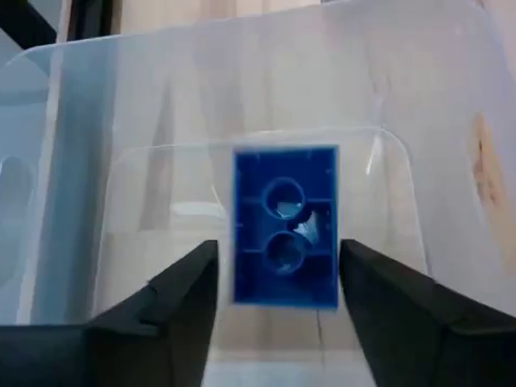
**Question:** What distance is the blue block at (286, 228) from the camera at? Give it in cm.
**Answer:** approximately 11.1cm

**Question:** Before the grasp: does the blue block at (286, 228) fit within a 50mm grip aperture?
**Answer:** yes

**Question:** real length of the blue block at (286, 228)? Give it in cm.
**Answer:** approximately 5.0cm

